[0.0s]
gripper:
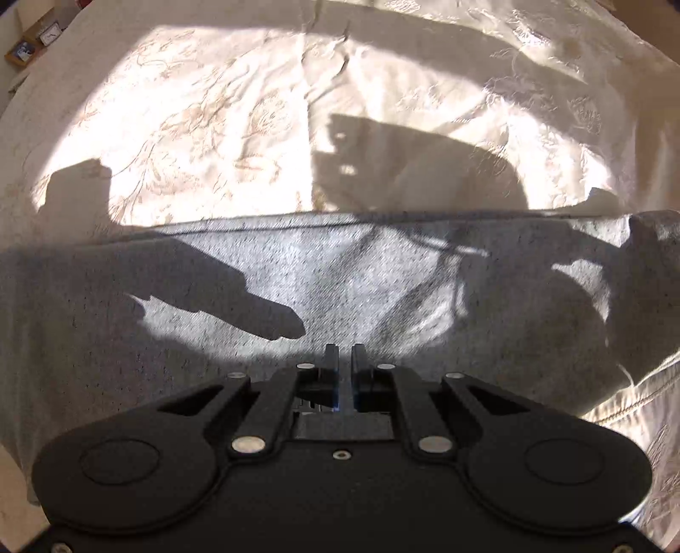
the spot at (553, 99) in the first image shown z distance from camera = 30 cm.
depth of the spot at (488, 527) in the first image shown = 4 cm.
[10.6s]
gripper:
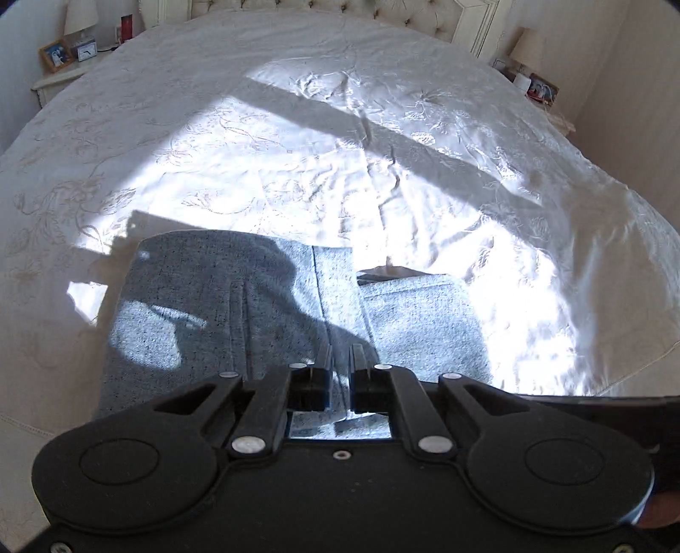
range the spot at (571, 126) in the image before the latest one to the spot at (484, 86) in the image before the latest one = 13 cm.
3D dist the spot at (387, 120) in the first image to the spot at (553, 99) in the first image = 25 cm.
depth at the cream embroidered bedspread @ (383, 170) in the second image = 50 cm.
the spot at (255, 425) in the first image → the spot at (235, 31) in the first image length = 52 cm.
